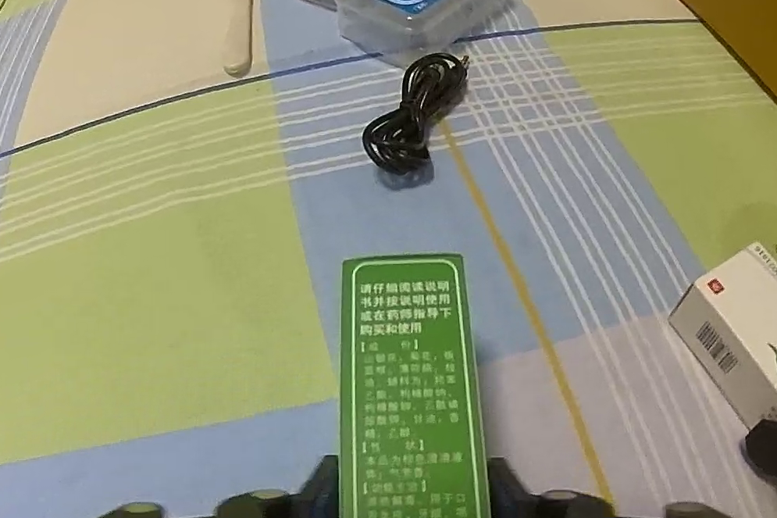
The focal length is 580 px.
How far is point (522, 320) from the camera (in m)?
0.199
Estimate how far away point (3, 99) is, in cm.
26.4
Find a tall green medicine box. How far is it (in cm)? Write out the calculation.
Pixel: (411, 423)
Opposite edges: (339, 445), (484, 439)
Size in pixels = sqrt((484 - 339)^2 + (445 - 439)^2) = 145 px
True size ≈ 2.9 cm
Depth = focal length * true size / size in pixels = 580 * 2.9 / 145 = 11.6 cm
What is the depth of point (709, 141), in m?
0.244
